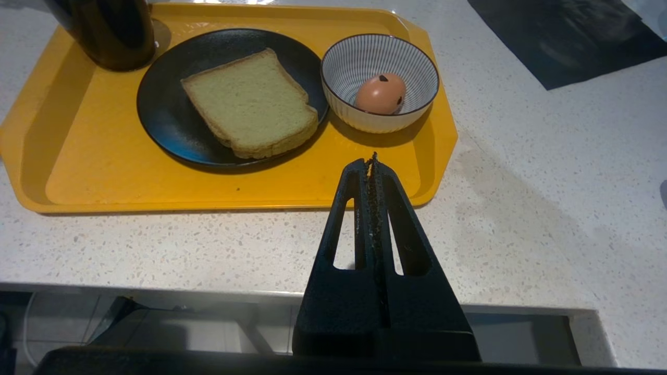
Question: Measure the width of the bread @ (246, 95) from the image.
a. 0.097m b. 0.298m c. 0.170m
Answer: a.

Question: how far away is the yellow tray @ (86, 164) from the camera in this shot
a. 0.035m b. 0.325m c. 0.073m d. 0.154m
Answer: b.

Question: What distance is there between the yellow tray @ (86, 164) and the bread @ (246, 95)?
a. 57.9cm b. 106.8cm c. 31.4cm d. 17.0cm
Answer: d.

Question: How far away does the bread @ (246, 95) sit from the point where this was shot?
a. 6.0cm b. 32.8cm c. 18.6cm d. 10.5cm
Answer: b.

